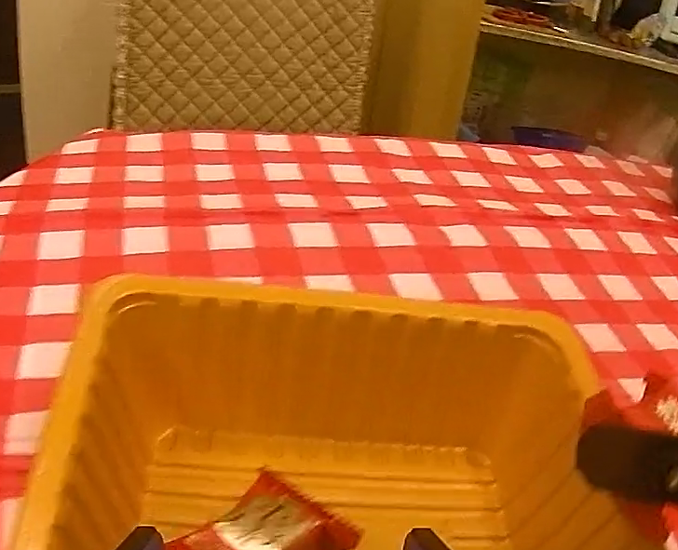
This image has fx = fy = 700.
The photo places the surface at (196, 428) at a depth of 30.6 cm.
Relative to the camera, the surface at (64, 294) sits at a depth of 38.1 cm.
A straight line from the surface at (64, 294) to the surface at (265, 209) would be 16.2 cm long.
Between the surface at (131, 321) and the surface at (264, 54), the distance is 94.2 cm.
By my estimate, the surface at (131, 321) is 28.0 cm from the camera.
